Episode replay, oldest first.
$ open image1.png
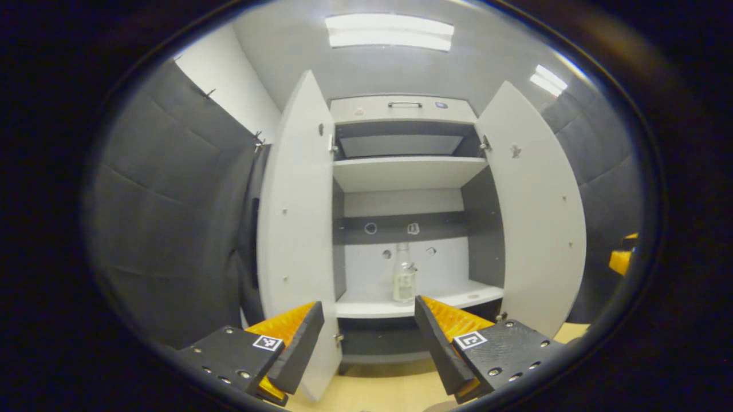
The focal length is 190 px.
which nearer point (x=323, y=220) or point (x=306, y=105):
point (x=306, y=105)
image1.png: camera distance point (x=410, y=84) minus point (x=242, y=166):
70 cm
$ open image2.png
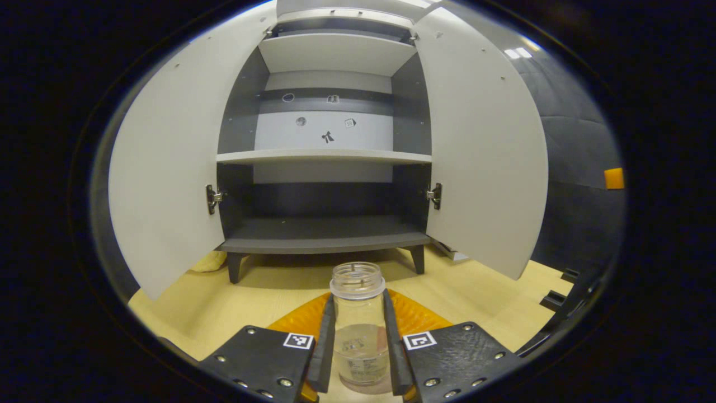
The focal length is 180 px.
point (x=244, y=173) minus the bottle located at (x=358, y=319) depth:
35 cm
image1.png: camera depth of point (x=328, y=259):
43 cm
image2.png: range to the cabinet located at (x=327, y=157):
33 cm
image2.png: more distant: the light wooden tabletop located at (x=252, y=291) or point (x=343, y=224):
point (x=343, y=224)
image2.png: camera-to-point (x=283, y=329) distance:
8 cm
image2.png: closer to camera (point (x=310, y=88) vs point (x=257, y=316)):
point (x=257, y=316)
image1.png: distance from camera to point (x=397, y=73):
151 cm
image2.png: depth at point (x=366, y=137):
62 cm
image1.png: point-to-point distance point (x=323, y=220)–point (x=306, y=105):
29 cm
